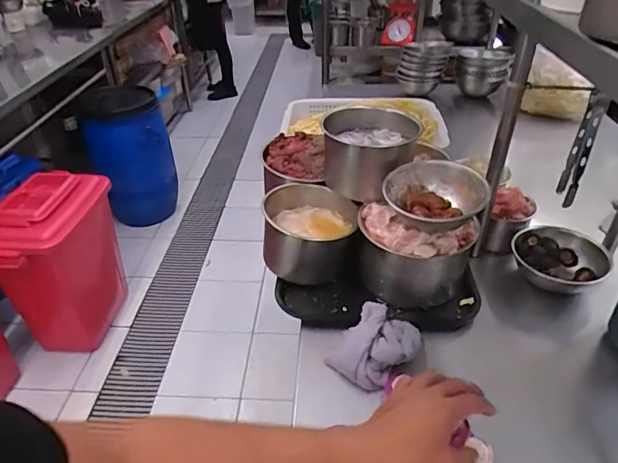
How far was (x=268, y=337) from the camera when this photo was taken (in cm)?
182.9

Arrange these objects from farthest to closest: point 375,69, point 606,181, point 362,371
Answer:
point 375,69
point 606,181
point 362,371

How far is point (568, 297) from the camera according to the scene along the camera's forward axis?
0.793 m

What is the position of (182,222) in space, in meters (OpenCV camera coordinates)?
(-0.676, -0.047, 2.455)

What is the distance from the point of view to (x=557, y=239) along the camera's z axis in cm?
84.5

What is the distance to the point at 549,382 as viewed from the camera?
71.0cm

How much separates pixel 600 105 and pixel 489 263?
334 mm

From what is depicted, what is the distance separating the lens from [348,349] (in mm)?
684

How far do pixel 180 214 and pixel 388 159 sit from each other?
1991 millimetres

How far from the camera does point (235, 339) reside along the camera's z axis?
1842 mm

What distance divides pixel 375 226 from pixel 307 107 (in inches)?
24.14

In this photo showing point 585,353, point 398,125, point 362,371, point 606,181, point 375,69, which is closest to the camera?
point 362,371

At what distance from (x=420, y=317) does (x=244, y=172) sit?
2.122 m

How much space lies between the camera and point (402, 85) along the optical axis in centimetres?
154.1

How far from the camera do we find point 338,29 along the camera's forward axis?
6.801ft

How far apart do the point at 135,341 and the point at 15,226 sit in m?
0.637

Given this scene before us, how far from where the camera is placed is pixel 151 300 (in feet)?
6.674

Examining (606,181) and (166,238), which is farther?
(166,238)

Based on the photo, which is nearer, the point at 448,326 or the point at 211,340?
the point at 448,326

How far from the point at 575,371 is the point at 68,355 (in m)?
1.669

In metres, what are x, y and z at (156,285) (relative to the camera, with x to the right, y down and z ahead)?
(-0.695, 0.248, 2.085)

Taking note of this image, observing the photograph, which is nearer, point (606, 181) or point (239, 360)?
point (606, 181)

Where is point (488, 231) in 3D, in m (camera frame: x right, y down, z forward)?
(0.354, 0.001, 0.903)
